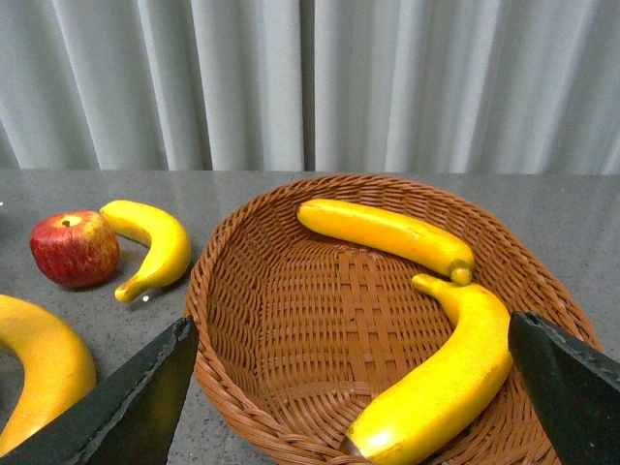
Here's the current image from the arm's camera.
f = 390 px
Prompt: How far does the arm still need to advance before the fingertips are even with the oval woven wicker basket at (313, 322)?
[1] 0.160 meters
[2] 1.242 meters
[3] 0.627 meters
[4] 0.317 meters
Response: [1] 0.160 meters

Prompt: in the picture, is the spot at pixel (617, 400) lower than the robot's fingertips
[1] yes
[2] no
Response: [1] yes

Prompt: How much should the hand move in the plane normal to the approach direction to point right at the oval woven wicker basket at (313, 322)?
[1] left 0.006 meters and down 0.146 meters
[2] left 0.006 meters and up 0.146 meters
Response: [1] left 0.006 meters and down 0.146 meters

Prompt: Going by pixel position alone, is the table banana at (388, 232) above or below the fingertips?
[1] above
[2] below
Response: [1] above

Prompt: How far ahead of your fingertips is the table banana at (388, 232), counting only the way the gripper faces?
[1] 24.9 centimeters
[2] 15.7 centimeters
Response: [1] 24.9 centimeters

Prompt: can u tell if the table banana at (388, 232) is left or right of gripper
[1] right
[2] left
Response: [1] right

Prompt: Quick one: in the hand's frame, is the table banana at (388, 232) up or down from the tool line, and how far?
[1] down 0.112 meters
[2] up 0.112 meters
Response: [1] down 0.112 meters

